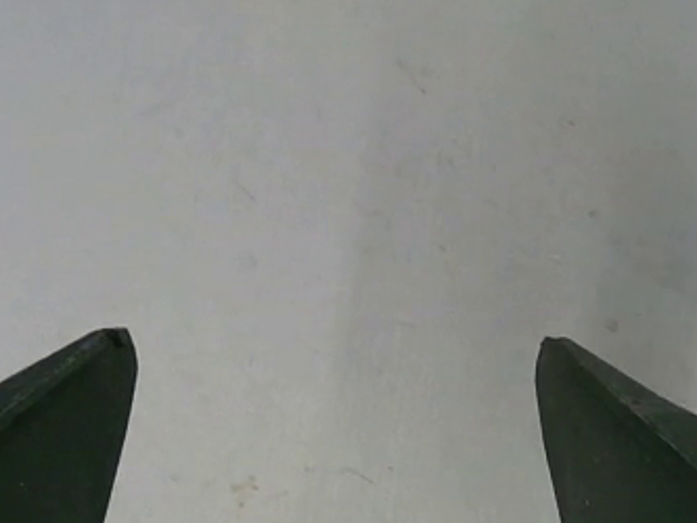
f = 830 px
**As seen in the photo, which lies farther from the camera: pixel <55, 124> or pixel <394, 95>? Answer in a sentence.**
Between pixel <55, 124> and pixel <394, 95>, the object deeper in the scene is pixel <55, 124>.

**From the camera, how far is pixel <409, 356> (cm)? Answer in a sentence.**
The distance between the camera and pixel <409, 356> comes out to 34.6 cm.

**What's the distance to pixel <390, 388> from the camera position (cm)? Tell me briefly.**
The distance from the camera to pixel <390, 388> is 34.9 cm.

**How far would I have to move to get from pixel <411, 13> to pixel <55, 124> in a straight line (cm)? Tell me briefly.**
The distance from pixel <411, 13> to pixel <55, 124> is 23.4 cm.

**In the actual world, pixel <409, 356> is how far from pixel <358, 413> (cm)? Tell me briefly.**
The 3D distance between pixel <409, 356> and pixel <358, 413> comes to 3.4 cm.

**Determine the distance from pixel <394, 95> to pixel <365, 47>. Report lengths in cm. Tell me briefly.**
Pixel <394, 95> and pixel <365, 47> are 3.0 cm apart.

